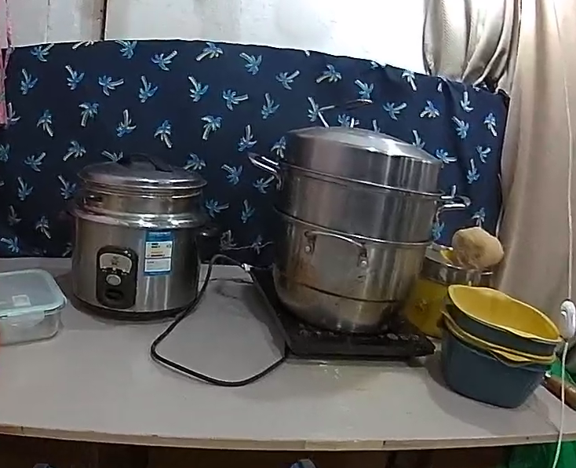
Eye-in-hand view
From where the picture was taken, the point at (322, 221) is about 77.2 cm away.
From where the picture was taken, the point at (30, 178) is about 99.4 cm away.
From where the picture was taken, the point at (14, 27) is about 96.3 cm away.
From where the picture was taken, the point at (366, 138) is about 75.0 cm away.
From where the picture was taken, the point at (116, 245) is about 76.3 cm away.
